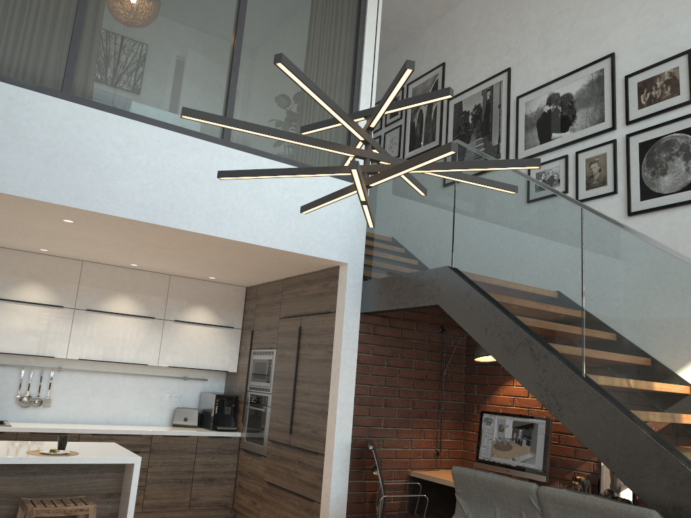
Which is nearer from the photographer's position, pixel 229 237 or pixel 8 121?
pixel 8 121

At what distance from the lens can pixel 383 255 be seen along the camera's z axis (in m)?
4.92

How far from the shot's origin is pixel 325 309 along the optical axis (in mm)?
5159

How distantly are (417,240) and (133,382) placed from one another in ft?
11.5

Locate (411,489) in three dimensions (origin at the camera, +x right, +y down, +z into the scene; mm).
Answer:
(555, 1926, 5000)

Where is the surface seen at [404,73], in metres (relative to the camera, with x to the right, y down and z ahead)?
(0.16, -0.50, 1.61)

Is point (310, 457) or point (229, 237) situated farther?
point (310, 457)

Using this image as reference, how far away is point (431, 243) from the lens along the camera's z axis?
14.5 ft

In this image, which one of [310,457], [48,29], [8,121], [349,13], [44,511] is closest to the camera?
[44,511]

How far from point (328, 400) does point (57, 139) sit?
2.77 metres

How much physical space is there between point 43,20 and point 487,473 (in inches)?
158

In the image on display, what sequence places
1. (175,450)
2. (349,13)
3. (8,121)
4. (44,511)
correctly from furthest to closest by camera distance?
(175,450)
(349,13)
(8,121)
(44,511)

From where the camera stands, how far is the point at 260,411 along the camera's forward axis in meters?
6.43

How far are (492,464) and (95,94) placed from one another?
408cm

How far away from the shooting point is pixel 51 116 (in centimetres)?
388

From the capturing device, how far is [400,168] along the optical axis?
177 centimetres

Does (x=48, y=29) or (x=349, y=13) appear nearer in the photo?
(x=48, y=29)

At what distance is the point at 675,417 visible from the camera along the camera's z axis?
8.98 feet

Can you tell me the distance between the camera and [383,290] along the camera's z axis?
4.76 metres

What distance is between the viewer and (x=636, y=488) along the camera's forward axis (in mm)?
2786

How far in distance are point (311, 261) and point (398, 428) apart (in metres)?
1.59

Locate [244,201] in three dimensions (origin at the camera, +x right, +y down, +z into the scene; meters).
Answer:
(-0.77, -0.44, 4.54)

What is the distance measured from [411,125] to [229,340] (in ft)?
10.4
